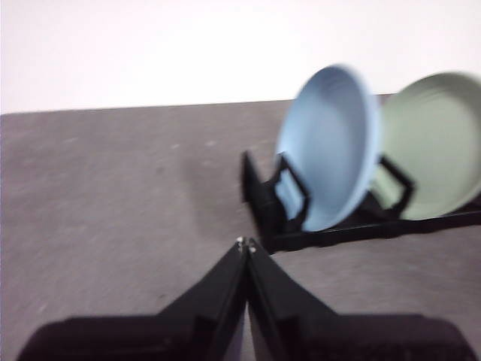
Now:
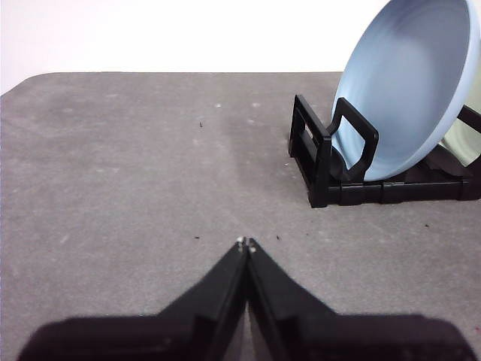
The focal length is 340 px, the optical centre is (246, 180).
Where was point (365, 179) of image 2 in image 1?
[305, 228]
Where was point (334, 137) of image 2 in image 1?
[280, 183]
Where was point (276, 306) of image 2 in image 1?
on the gripper
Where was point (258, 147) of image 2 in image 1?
[214, 193]
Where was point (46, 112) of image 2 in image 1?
[6, 164]
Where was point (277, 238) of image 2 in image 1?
hidden
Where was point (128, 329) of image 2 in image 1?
on the gripper
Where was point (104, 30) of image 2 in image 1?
[58, 71]
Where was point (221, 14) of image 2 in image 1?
[174, 53]
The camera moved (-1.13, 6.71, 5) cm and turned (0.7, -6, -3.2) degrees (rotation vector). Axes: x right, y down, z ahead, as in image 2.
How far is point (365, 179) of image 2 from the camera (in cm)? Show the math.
Same point in image 1: (305, 228)
Lens distortion: small
With the camera's turn undone = (305, 228) rotated by (-0.7, 6, 3.2) degrees = (340, 238)
Disparity in y = 238 - 179 = 59 px
Pixels from centre = 238 - 180 = 58 px
Depth = (focal length × move down - pixels from centre × move ahead) / disparity = (340 × 6.71 - 58 × 5) / 59 = (2281.4 - 290) / 59 = 1991.4 / 59 = 33.8 cm
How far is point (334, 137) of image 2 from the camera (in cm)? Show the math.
Same point in image 1: (280, 183)
Lens distortion: small
With the camera's turn undone = (280, 183) rotated by (-0.7, 6, 3.2) degrees = (316, 190)
Disparity in y = 190 - 137 = 53 px
Pixels from centre = 190 - 180 = 10 px
Depth = (focal length × move down - pixels from centre × move ahead) / disparity = (340 × 6.71 - 10 × 5) / 53 = (2281.4 - 50) / 53 = 2231.4 / 53 = 42.1 cm
